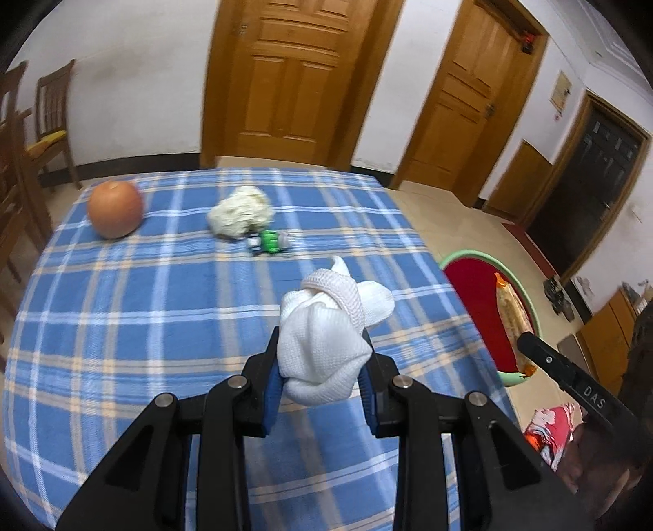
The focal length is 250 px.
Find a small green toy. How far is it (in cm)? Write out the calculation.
Position in the image: (273, 242)
Edges: (247, 244), (290, 239)
Size in the image = sqrt((290 - 247)**2 + (244 - 239)**2) = 43 px
Real size ~ 4.6 cm
Distance = focal length * real size / size in the image = 250 * 4.6 / 43 = 26.7 cm
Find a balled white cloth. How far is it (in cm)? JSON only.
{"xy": [323, 351], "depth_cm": 8.5}
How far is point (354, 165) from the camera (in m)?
1.60
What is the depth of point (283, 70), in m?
1.19
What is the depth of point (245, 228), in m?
0.26
